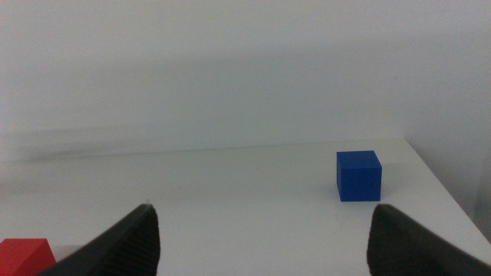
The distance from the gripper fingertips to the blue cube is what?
0.359m.

